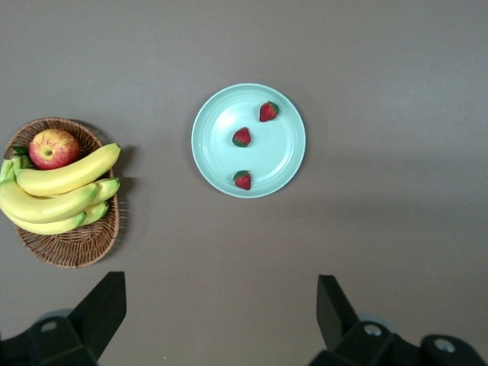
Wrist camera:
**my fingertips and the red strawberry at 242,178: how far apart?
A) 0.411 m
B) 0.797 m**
A)

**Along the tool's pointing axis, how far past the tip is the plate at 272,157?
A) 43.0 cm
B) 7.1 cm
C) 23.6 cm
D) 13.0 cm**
A)

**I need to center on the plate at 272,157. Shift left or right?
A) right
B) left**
A)

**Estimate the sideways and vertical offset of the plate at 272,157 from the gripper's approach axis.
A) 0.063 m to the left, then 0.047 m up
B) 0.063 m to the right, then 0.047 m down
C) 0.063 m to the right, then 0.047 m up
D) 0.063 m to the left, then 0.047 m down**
C)

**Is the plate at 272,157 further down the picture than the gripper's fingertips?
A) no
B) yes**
A)

